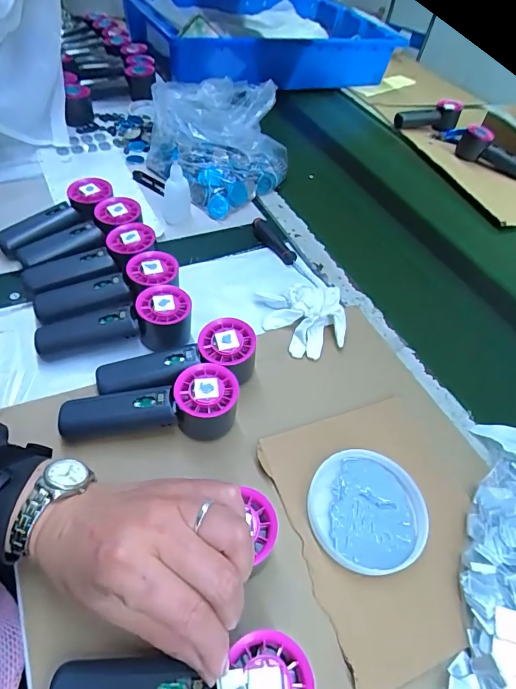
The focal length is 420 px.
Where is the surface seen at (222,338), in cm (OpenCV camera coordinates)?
(-3.5, -0.6, 41.1)

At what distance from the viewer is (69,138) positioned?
741 millimetres

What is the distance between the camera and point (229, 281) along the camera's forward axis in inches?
21.67

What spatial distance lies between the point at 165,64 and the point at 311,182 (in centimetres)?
56.9

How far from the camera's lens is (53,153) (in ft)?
2.307

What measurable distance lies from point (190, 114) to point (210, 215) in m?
0.161

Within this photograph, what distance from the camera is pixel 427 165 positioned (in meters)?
0.892

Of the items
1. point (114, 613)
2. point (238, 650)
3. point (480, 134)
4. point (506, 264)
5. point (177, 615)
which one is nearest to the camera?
point (177, 615)

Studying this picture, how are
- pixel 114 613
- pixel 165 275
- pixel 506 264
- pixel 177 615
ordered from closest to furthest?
pixel 177 615 < pixel 114 613 < pixel 165 275 < pixel 506 264

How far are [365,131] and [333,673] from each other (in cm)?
105.7

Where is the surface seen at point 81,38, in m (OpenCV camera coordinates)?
(-0.428, -0.742, 1.011)

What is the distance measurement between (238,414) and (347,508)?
0.134 m

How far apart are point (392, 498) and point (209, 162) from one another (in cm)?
55.0

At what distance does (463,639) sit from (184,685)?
0.211 meters

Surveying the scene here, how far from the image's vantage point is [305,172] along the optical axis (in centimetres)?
76.1

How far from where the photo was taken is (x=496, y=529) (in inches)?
14.08

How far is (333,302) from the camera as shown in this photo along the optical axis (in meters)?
0.488

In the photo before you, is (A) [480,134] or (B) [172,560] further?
(A) [480,134]

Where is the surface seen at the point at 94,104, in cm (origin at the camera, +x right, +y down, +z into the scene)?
(-32.9, -48.5, 84.2)

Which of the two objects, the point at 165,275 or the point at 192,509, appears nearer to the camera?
the point at 192,509

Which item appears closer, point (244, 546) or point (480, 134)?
point (244, 546)

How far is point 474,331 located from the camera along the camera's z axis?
2.647ft

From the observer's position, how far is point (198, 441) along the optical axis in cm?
39.8
